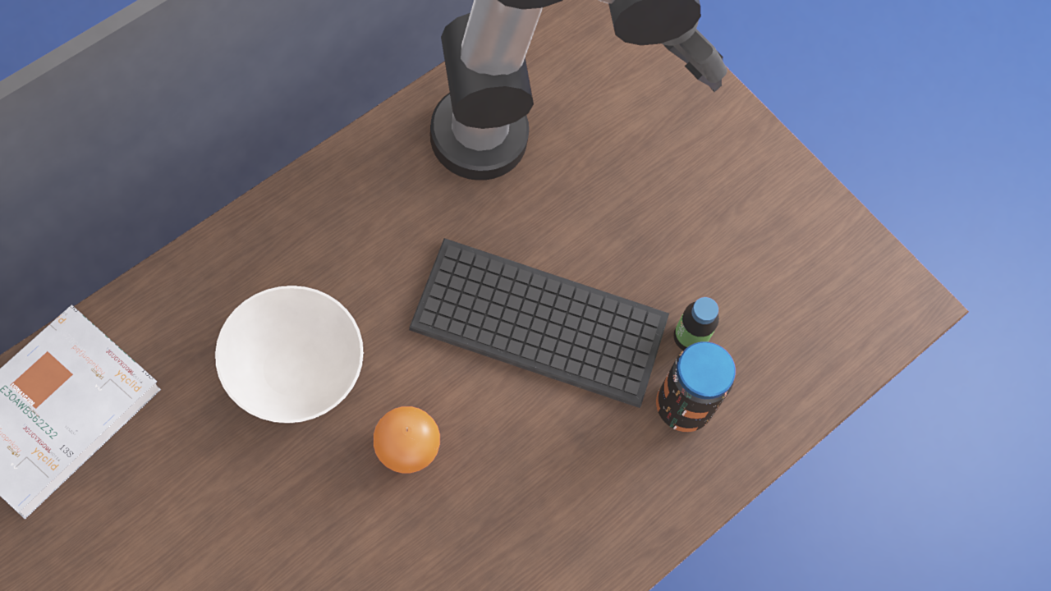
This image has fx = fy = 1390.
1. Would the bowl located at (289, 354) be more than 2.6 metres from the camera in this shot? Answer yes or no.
No.
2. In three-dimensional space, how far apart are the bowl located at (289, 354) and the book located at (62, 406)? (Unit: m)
Somewhere around 0.27 metres.
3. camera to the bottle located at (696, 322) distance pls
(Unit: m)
Depth: 1.68 metres.
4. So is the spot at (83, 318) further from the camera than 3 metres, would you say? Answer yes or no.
No.
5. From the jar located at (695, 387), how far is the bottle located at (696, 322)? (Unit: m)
Around 0.12 metres.
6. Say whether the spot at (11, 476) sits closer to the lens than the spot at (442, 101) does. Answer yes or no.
Yes.
